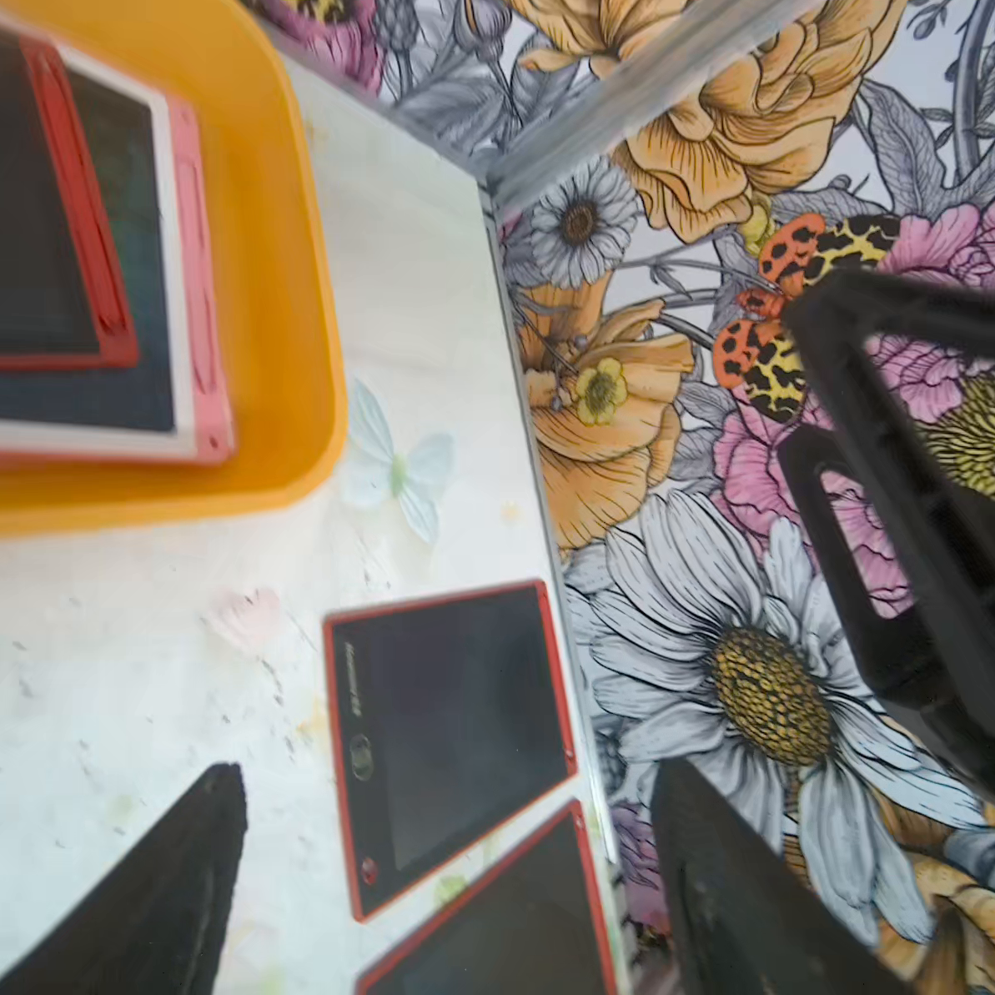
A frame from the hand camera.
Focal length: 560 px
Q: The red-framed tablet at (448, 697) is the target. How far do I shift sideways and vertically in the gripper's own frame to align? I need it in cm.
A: 0.5cm to the left, then 20.0cm down
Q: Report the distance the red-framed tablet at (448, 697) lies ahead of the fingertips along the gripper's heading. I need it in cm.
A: ~20.7cm
